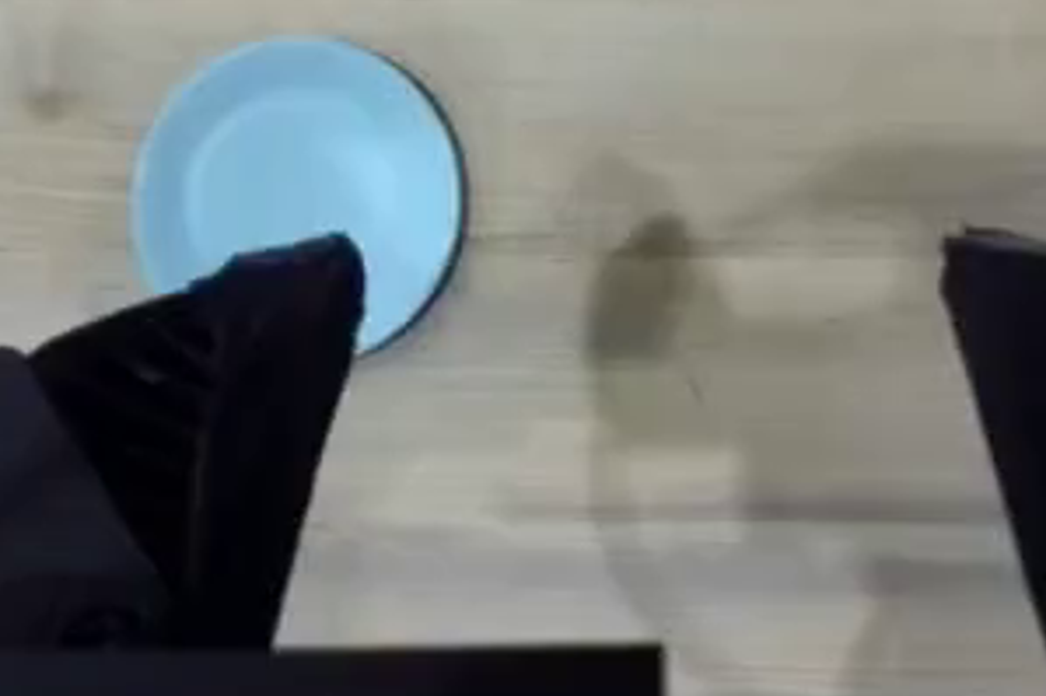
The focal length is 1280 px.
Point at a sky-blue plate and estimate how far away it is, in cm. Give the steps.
Position in the image: (299, 180)
Edge pixels: (148, 136), (463, 230)
Span in pixels = sqrt((463 - 148)^2 + (230 - 136)^2) = 329 px
True span ≈ 11.6 cm
Depth = focal length * true span / span in pixels = 1280 * 11.6 / 329 = 45.1 cm
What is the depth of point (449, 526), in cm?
43.6
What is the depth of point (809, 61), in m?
0.439
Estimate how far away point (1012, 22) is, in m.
0.435
